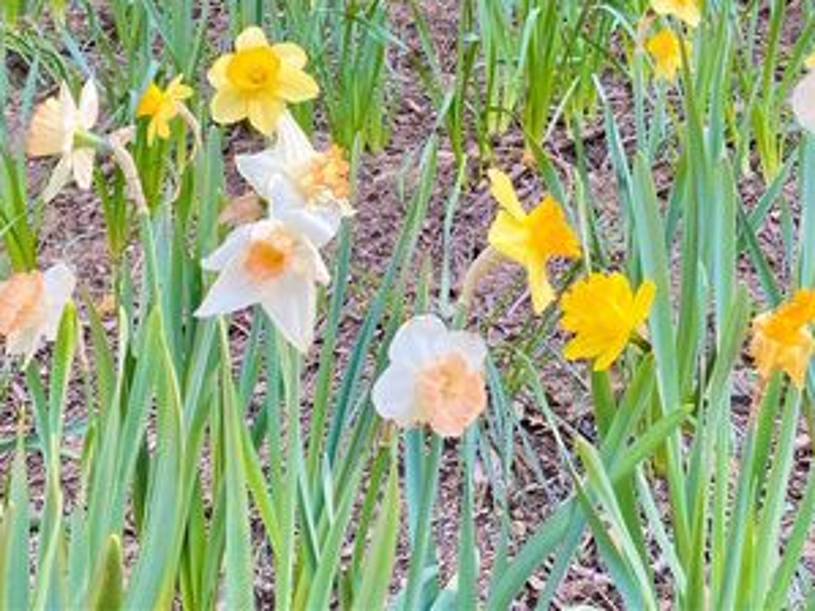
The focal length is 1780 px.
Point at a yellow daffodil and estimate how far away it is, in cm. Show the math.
Position in the image: (530, 238)
Edges: (497, 170), (551, 301)
Size in pixels = √((551 − 497)² + (301 − 170)²) = 142 px
True size ≈ 8.0 cm
Depth = focal length × true size / size in pixels = 1780 × 8.0 / 142 = 100.3 cm
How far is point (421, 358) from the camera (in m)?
0.955
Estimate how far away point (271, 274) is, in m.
0.988
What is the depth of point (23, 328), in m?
1.047
